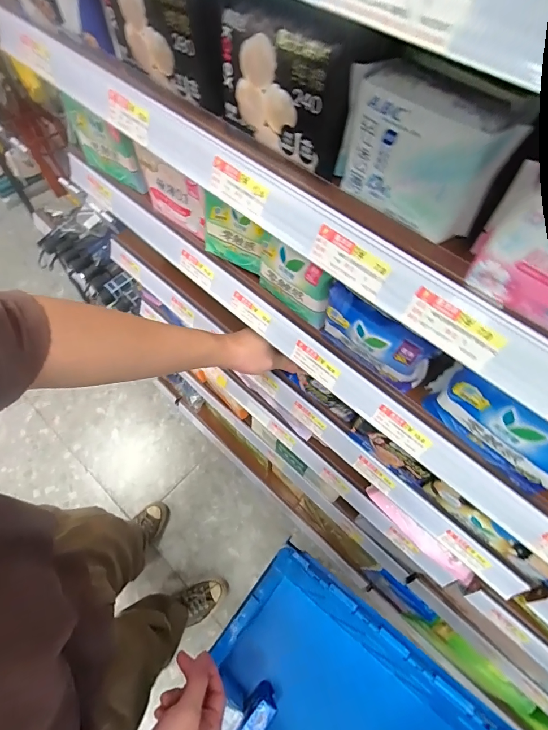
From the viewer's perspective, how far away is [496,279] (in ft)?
0.718

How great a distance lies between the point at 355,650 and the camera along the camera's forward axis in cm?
84.1

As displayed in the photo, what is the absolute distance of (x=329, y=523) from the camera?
114.0 cm

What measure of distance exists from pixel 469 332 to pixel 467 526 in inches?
12.83

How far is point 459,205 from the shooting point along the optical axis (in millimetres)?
229

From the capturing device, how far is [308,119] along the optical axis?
0.809 ft

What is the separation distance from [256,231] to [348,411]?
276 millimetres

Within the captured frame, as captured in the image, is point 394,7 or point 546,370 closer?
point 394,7

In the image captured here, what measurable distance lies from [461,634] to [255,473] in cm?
75.3

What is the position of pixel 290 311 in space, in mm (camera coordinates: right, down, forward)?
(20, -62, 430)

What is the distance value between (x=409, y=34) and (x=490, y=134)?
0.073m

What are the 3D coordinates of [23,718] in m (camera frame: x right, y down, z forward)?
(-0.203, 0.287, 0.296)

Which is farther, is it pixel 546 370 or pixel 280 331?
pixel 280 331

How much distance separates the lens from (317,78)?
225 millimetres

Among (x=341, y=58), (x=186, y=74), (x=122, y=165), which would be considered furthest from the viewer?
(x=122, y=165)

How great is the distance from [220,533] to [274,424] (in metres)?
0.811

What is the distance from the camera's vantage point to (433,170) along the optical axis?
0.214 m

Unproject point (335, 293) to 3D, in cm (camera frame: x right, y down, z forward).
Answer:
(5.7, -6.5, 33.3)

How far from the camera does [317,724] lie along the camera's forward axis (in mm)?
797

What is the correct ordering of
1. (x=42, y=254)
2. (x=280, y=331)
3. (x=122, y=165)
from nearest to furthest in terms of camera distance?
(x=280, y=331), (x=122, y=165), (x=42, y=254)

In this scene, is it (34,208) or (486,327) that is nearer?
(486,327)

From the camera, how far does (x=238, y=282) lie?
462 mm

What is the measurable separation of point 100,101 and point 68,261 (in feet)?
2.815
